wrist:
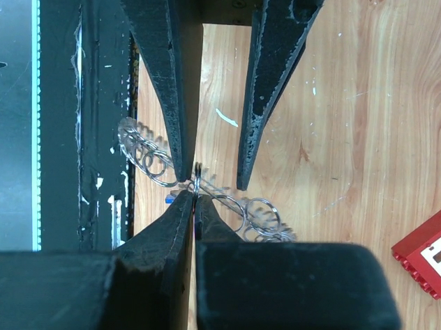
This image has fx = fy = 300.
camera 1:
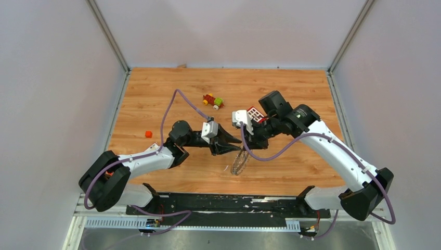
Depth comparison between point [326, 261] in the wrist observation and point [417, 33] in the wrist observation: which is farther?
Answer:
point [417, 33] in the wrist observation
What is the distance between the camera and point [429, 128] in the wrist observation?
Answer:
around 349 millimetres
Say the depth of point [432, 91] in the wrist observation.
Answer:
around 346 millimetres
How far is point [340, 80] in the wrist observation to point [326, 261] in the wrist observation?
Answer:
around 358 millimetres
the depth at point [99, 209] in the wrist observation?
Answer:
around 374 millimetres
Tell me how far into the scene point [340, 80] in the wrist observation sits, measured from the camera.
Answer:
around 351 millimetres
